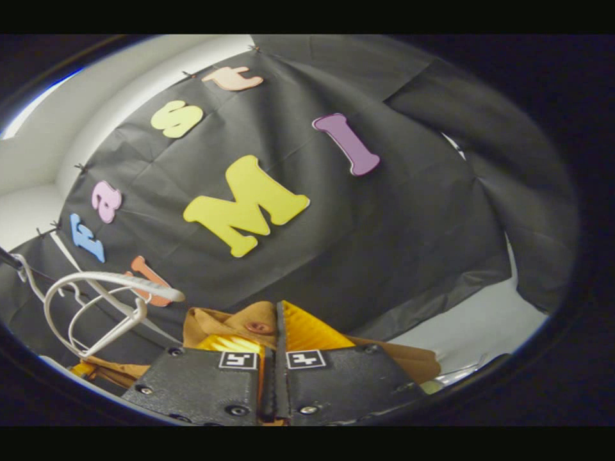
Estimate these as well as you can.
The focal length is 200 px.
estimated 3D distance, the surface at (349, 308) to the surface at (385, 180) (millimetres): 660
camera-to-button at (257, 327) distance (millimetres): 95
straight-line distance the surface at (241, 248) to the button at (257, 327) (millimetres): 599
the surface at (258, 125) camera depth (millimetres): 481
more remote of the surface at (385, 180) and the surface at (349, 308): surface at (349, 308)
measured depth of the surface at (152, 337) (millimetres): 551
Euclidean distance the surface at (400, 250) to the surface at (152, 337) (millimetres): 1247
